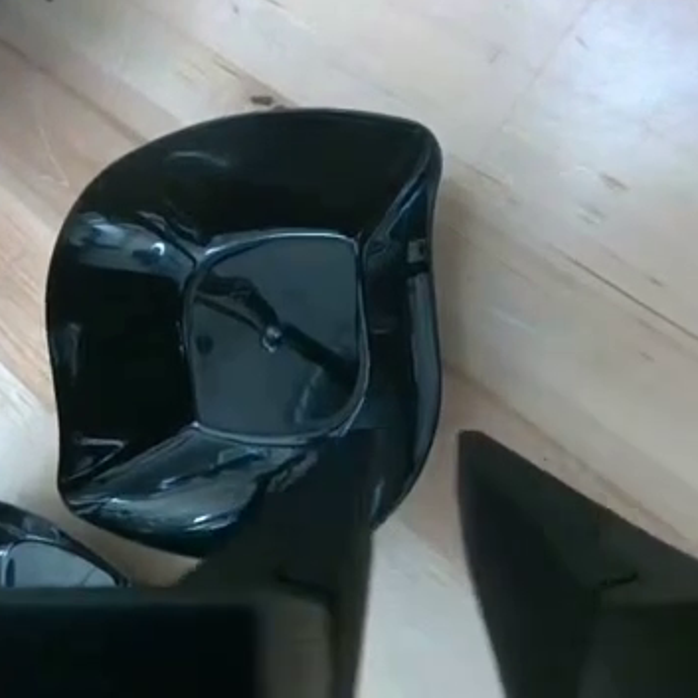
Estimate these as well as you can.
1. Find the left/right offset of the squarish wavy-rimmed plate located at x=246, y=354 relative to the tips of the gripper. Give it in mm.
Maybe 29 millimeters to the left.
